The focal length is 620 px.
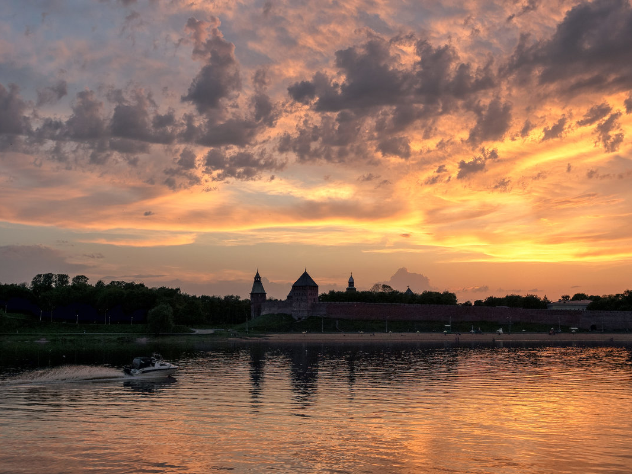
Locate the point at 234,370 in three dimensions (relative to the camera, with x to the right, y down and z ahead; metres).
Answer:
(-7.12, 11.76, 54.21)

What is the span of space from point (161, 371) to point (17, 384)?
35.3ft

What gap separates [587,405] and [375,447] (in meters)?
17.4

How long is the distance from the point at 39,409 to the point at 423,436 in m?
20.3

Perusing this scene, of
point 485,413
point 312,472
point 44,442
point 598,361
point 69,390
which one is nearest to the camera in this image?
point 312,472

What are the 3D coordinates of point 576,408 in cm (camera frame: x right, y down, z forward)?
(1457, 960, 3417)

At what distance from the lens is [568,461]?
873 inches

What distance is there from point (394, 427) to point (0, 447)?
53.7 feet

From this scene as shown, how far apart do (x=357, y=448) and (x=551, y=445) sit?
7.99 metres

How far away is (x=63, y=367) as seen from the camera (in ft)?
181

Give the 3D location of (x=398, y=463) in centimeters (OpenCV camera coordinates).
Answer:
(295, 811, 2201)

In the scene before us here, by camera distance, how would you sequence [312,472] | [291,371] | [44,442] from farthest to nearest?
[291,371], [44,442], [312,472]

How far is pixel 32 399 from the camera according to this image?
35.9m

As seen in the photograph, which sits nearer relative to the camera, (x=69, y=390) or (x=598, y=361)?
(x=69, y=390)

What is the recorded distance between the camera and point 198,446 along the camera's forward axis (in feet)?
80.5

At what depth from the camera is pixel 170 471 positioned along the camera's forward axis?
826 inches

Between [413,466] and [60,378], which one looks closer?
[413,466]

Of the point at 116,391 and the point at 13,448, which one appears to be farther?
the point at 116,391

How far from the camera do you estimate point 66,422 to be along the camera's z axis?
29.1m

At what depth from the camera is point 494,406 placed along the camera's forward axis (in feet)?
113

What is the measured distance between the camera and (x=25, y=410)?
32053mm

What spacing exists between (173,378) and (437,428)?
26.9 metres

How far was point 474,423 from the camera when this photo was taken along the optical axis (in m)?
29.1
